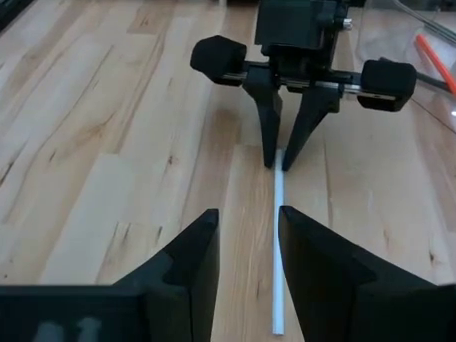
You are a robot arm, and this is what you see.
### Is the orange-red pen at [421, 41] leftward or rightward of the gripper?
Right.

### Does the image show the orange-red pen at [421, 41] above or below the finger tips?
Above.

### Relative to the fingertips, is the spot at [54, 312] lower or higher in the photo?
Lower.

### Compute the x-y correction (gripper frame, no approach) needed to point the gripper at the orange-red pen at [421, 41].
Right 0.256 m / up 0.064 m.

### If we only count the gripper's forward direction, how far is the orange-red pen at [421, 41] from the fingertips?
Around 0.355 m.

